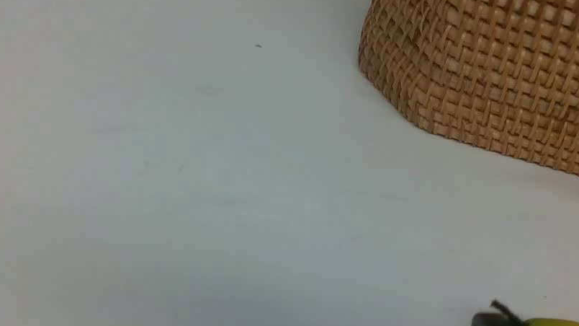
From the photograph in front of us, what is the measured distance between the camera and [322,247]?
271 millimetres

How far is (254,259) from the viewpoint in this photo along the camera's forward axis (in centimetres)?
26.1

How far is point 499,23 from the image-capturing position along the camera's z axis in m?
0.281

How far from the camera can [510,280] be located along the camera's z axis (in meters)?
0.273

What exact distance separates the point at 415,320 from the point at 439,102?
112 millimetres

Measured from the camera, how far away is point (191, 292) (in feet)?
0.803

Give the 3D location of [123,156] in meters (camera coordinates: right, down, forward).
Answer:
(-0.073, -0.003, 0.293)

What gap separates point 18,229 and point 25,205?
0.043 ft

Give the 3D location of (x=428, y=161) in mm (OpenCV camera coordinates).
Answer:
(70, -1, 324)

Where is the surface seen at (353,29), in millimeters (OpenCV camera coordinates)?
(40, -83, 407)

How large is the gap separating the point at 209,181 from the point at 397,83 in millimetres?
109

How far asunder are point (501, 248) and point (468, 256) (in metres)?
0.018

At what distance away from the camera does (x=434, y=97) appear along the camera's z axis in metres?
0.312

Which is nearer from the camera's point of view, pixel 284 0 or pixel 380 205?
pixel 380 205

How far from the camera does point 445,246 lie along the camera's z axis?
0.282 metres

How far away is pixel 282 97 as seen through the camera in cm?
34.3

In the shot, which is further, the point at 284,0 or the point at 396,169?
the point at 284,0

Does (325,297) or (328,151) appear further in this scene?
(328,151)

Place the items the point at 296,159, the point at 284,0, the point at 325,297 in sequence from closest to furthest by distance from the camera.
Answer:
the point at 325,297, the point at 296,159, the point at 284,0

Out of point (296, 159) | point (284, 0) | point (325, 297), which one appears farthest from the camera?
point (284, 0)

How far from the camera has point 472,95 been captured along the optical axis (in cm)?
30.5

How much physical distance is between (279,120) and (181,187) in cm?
6.9
